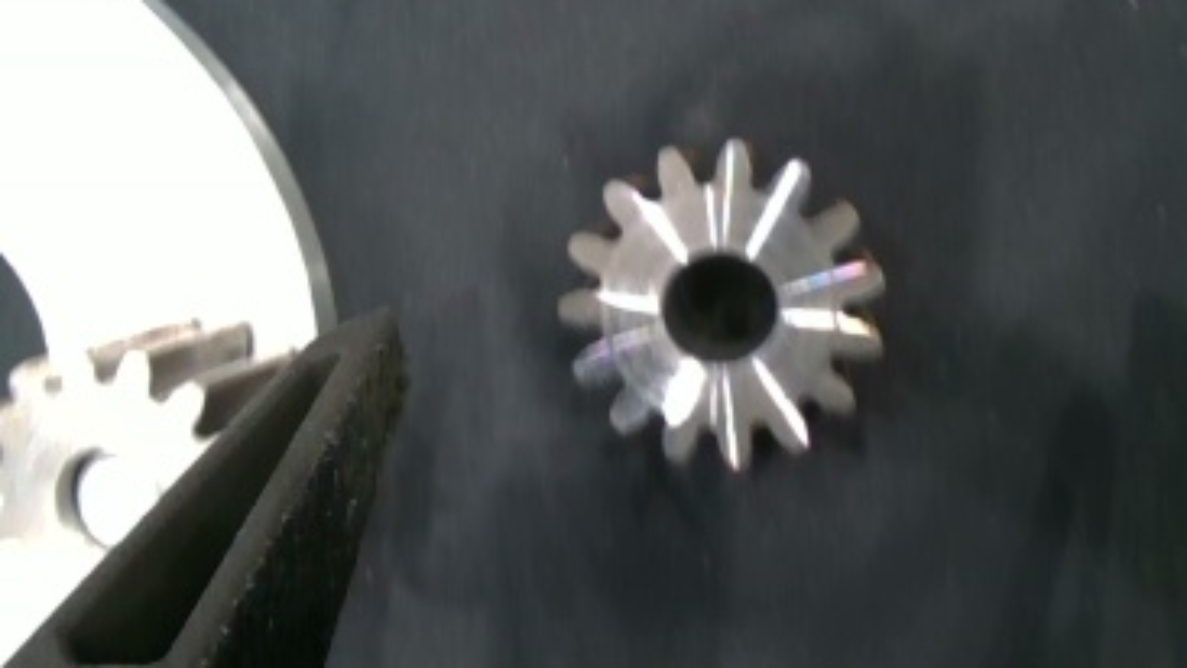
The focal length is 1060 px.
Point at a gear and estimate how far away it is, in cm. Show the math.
Position in the image: (724, 296)
Opposite edges: (680, 152), (756, 424)
Span in the image = sqrt((756 - 680)^2 + (424 - 152)^2) = 282 px
Physical span: about 3.6 cm
Depth = focal length * physical span / span in the image = 1060 * 3.6 / 282 = 13.5 cm
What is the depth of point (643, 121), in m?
0.155
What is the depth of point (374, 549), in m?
0.174
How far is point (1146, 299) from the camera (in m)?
0.155
